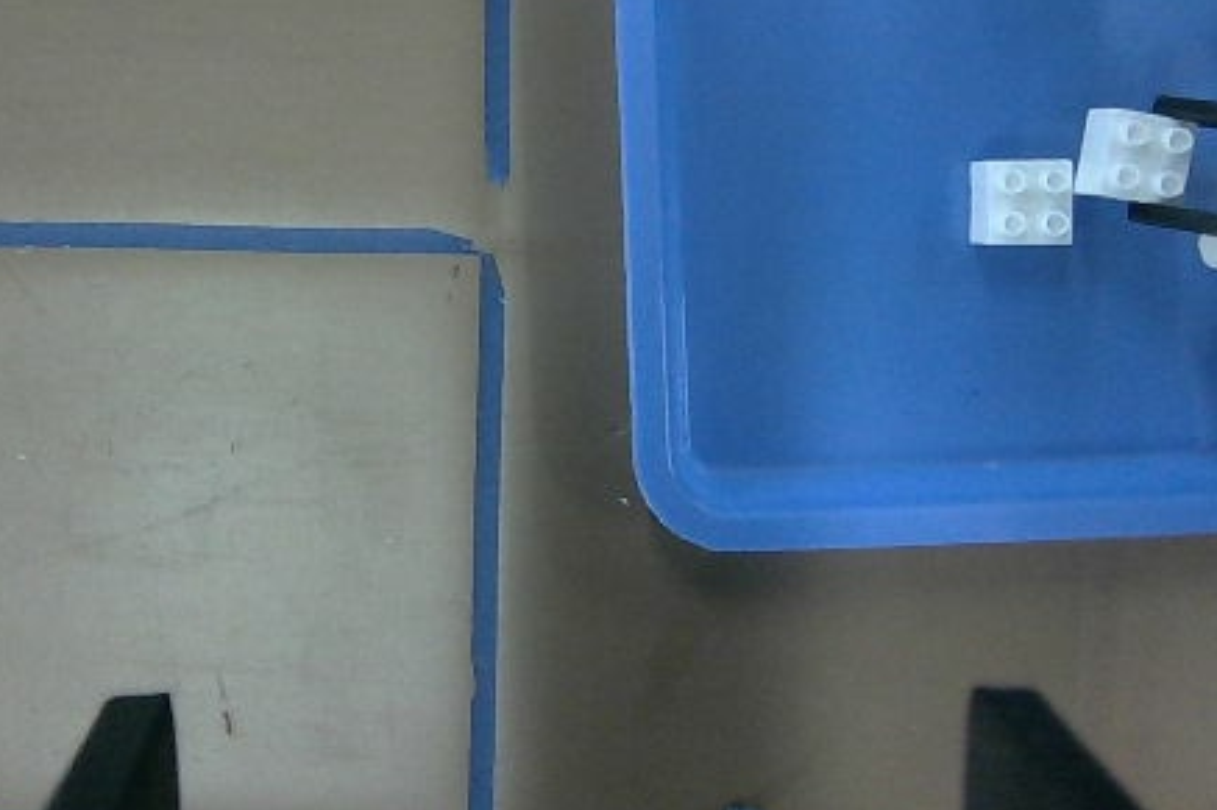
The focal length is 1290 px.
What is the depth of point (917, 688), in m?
0.512
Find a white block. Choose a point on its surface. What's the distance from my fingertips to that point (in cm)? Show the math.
Where the fingertips would meet: at (577, 703), depth ≈ 16.0 cm
White block: at (1017, 193), depth ≈ 48.6 cm
Ahead = object depth - fingertip depth = 48.6 - 16.0 = 32.6 cm
Right of the fingertips ≈ 19.0 cm
Down from the fingertips ≈ -7.4 cm
Straight-line distance = sqrt(ahead^2 + right^2 + down^2) = sqrt(32.6^2 + 19.0^2 + (-7.4)^2) = 38.5 cm
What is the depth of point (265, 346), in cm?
51.2
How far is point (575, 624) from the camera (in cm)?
51.3
